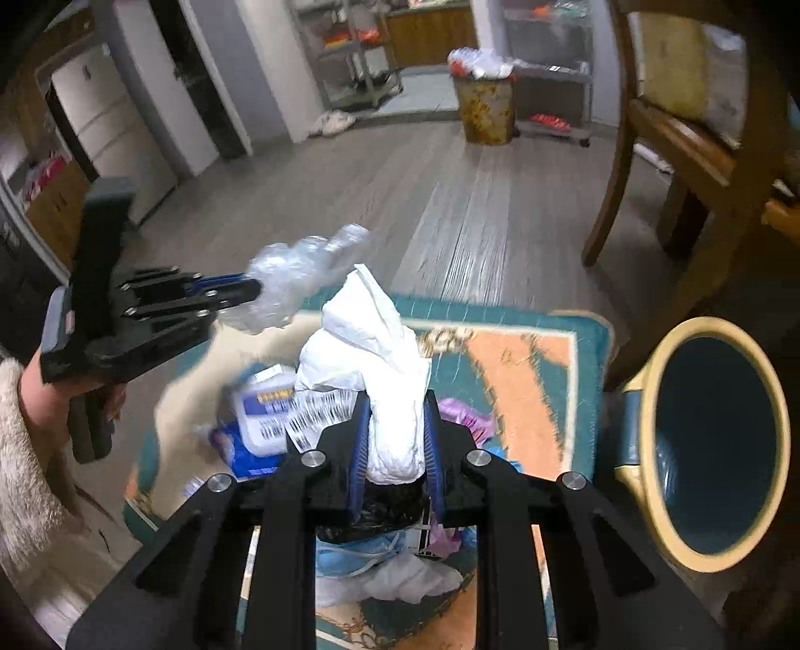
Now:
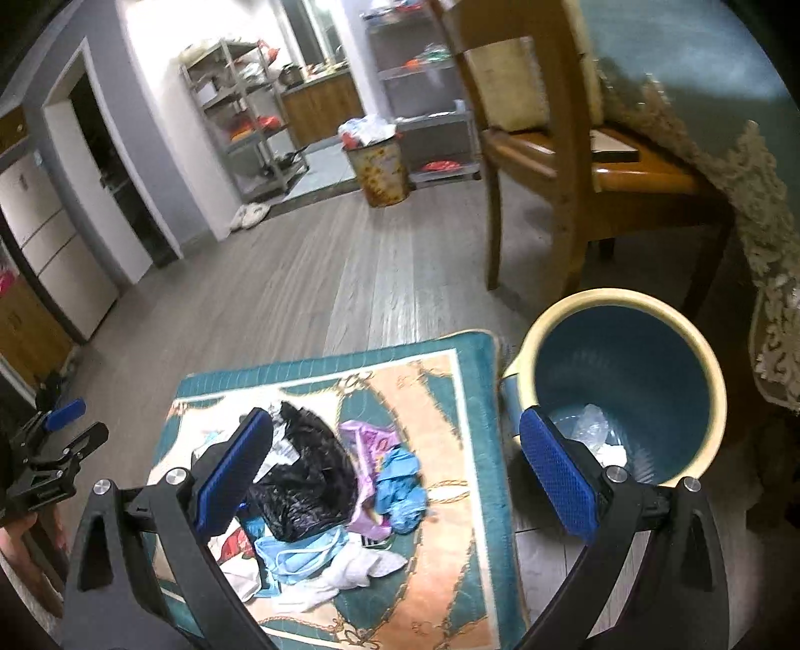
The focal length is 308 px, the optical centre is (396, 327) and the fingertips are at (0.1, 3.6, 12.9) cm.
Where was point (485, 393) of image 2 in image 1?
[597, 399]
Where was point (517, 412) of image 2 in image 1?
[632, 435]
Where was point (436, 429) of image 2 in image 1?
[537, 428]
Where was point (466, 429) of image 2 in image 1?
[571, 438]
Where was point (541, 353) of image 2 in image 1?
[664, 372]
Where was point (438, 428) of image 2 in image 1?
[540, 428]
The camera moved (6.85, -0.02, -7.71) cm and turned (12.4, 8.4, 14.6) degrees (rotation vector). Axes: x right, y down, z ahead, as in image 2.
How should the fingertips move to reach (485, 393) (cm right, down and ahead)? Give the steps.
Same point in image 1: (597, 399)
Lens distortion: too large to triangulate
Depth ≈ 31.4 cm
Right of the camera ≈ 9.5 cm
Down from the camera ≈ 7.1 cm
From the fingertips = (right, down, depth) - fingertips = (9.5, 7.1, 31.4) - (0.1, 3.6, 12.9) = (9.4, 3.5, 18.5) cm
Would the fingertips close on that exact spot? no
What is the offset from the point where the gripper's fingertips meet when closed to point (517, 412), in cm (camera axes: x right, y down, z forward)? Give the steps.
Same point in image 1: (632, 435)
Lens distortion: too large to triangulate
Depth ≈ 26.4 cm
Right of the camera ≈ 11.3 cm
Down from the camera ≈ 7.9 cm
From the fingertips = (right, down, depth) - fingertips = (11.3, 7.9, 26.4) - (0.1, 3.6, 12.9) = (11.2, 4.3, 13.5) cm
Would the fingertips close on that exact spot? no
